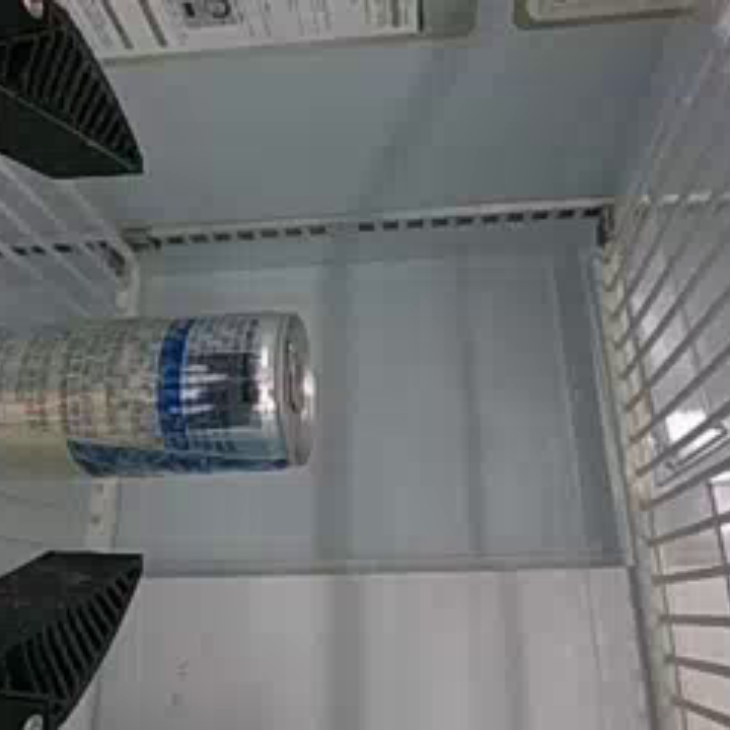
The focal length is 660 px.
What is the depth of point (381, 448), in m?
0.375
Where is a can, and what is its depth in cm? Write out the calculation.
Position in the image: (132, 396)
Edges: (92, 324), (99, 476)
Size in pixels = sqrt((99 - 92)^2 + (476 - 324)^2) = 152 px
True size ≈ 4.9 cm
Depth = focal length * true size / size in pixels = 660 * 4.9 / 152 = 21.3 cm
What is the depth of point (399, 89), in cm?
28.4
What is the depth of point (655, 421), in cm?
29.2
